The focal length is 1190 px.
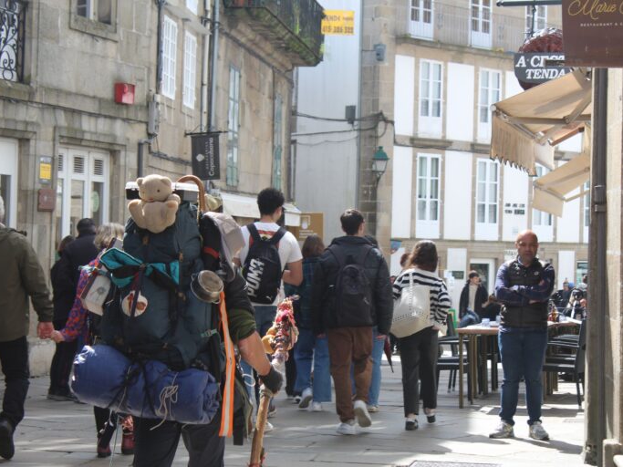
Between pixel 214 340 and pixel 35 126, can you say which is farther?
pixel 35 126

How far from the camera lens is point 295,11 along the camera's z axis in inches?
1013

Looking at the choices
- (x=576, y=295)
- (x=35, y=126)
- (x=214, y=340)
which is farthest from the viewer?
(x=576, y=295)

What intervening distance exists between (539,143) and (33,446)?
245 inches

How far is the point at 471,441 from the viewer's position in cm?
936

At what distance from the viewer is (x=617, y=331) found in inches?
289

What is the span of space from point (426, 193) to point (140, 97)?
23204 millimetres

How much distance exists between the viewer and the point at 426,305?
10.1 metres

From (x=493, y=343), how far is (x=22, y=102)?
6.24m

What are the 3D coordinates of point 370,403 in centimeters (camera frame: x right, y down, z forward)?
(56, 159, 1119)

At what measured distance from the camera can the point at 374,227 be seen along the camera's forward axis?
37741mm

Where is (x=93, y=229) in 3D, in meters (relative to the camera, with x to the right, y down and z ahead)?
(-2.11, -0.04, 11.52)

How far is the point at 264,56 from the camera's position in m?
25.8

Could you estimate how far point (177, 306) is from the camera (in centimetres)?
490

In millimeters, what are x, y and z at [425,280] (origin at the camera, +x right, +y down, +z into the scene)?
(983, 405, 10308)

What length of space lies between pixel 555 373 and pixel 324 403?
3078 mm

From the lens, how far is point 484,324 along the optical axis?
13.2 m

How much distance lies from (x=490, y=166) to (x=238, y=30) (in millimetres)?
19143

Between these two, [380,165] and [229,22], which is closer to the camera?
[229,22]

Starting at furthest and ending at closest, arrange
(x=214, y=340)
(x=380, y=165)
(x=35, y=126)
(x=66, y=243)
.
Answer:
(x=380, y=165) > (x=35, y=126) > (x=66, y=243) > (x=214, y=340)

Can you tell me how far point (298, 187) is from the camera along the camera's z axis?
38967 millimetres

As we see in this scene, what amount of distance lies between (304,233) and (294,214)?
1.90ft

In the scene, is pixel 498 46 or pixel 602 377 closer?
pixel 602 377
